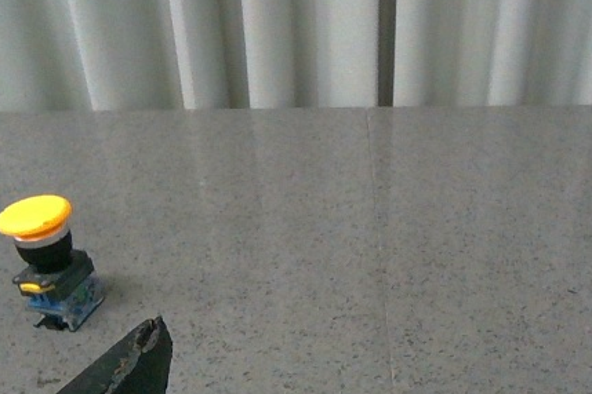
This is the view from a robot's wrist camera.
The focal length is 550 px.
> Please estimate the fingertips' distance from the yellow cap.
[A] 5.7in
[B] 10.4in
[B]
